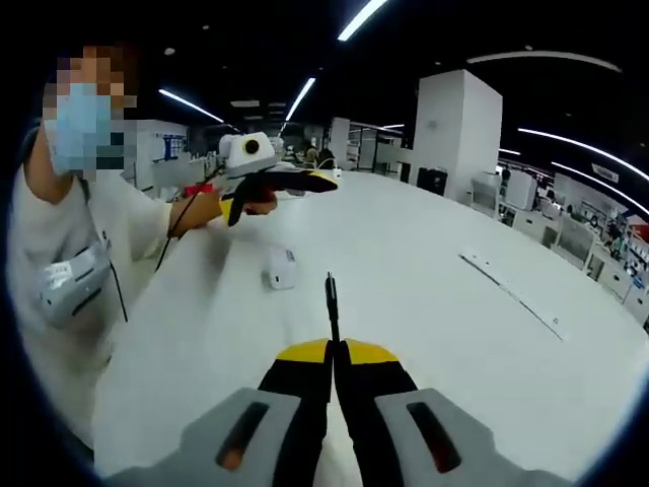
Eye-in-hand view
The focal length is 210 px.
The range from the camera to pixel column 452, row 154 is 2412 mm.
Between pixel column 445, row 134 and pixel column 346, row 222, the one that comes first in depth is pixel column 346, row 222.
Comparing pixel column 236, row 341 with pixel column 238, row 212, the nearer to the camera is pixel column 236, row 341.
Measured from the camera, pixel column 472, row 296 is 279 mm away.
